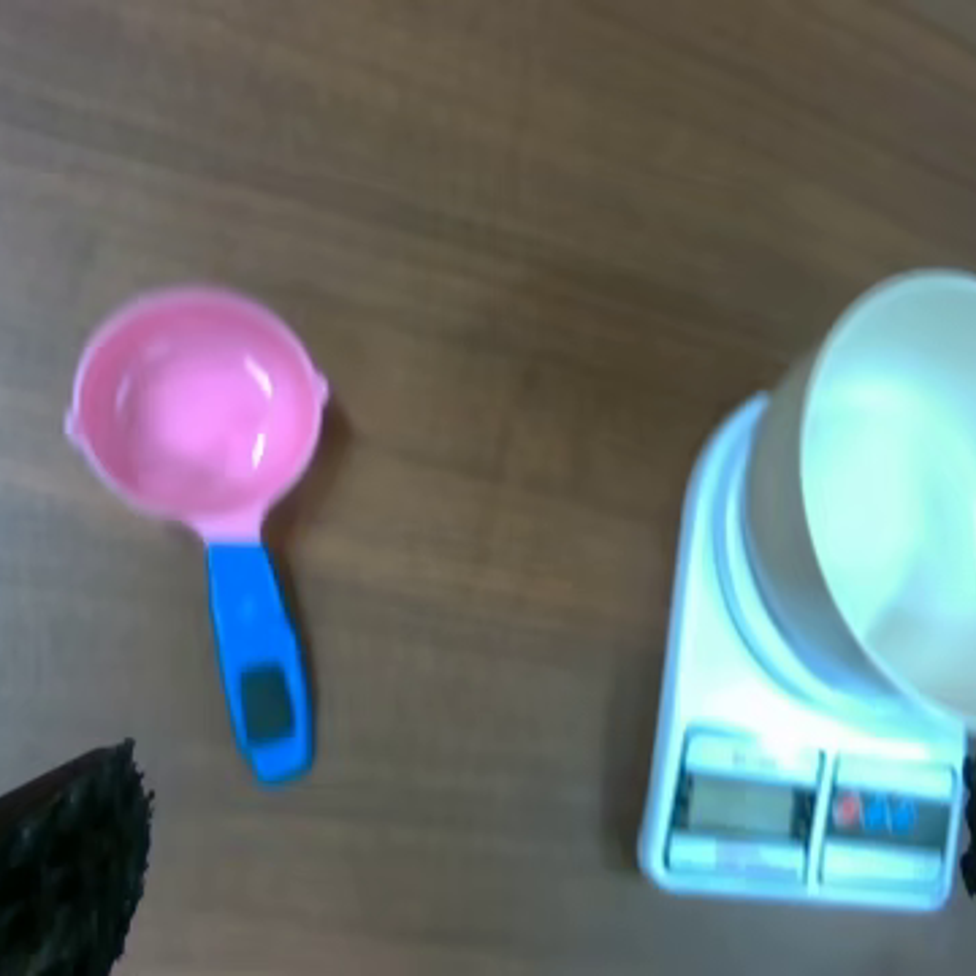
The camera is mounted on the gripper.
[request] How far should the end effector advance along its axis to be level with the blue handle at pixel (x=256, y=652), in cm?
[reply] about 16.6 centimeters
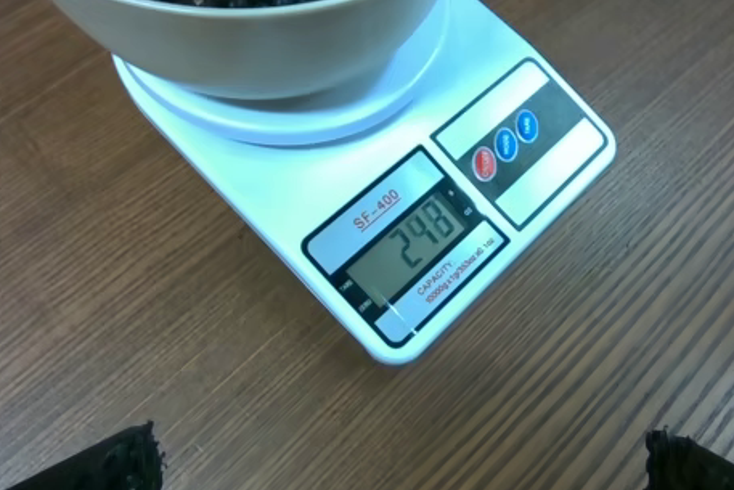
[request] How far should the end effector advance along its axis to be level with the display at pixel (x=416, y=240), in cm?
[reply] about 12.4 centimeters
